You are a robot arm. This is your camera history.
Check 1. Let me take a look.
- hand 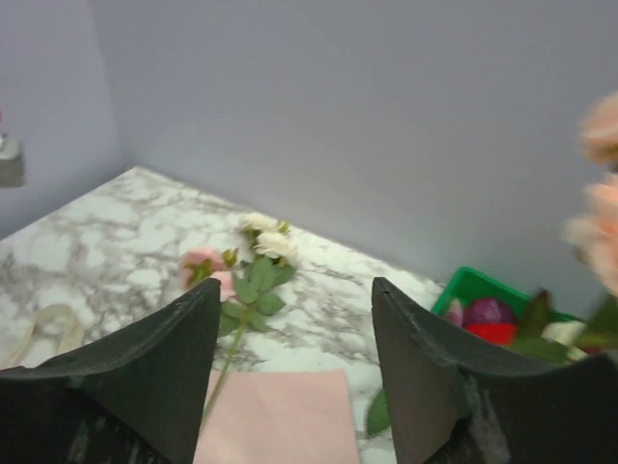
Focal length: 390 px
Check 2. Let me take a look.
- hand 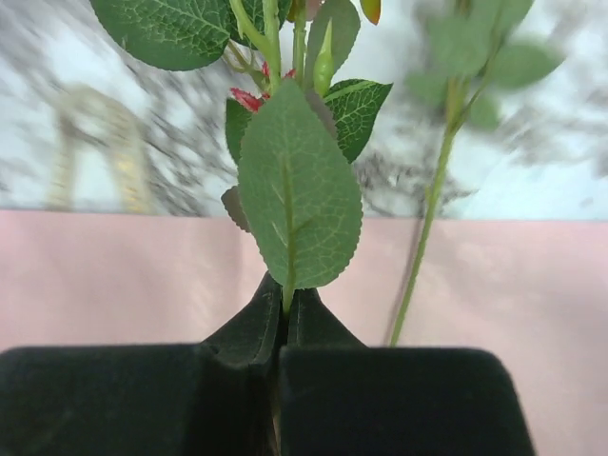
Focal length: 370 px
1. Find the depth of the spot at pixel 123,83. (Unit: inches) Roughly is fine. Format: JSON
{"estimate_in": 12}
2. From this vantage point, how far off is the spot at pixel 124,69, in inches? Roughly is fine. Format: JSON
{"estimate_in": 12}
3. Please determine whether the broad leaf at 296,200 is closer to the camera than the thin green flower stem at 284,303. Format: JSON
{"estimate": true}
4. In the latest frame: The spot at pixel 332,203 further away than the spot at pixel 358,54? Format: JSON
{"estimate": false}
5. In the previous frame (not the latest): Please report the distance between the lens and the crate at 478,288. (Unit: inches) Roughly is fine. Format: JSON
{"estimate_in": 25}
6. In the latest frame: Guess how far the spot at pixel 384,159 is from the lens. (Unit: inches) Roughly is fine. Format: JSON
{"estimate_in": 11}
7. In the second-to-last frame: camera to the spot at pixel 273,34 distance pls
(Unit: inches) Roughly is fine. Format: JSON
{"estimate_in": 23}
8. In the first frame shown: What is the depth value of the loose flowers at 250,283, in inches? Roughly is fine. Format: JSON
{"estimate_in": 23}
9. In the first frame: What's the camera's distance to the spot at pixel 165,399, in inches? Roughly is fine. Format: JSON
{"estimate_in": 3}
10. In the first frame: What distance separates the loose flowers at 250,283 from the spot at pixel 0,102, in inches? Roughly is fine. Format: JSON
{"estimate_in": 20}
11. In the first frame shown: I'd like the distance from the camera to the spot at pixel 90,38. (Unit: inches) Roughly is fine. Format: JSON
{"estimate_in": 29}
